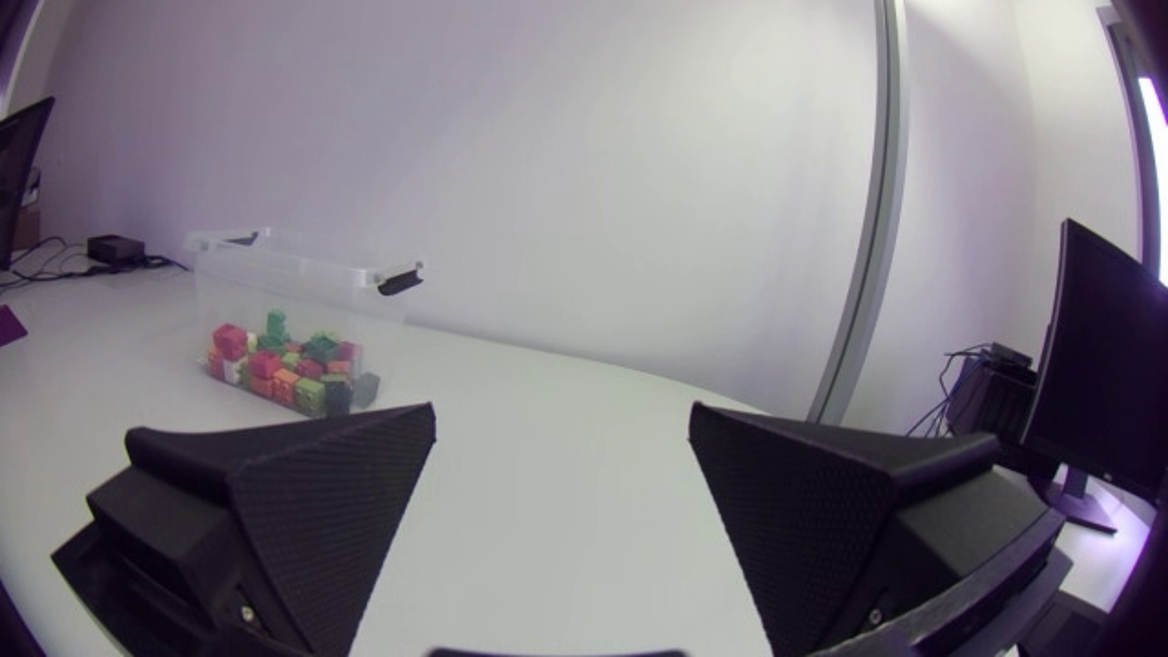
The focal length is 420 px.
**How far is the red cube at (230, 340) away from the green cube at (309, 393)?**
5.0 inches

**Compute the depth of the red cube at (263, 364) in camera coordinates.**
14.6 inches

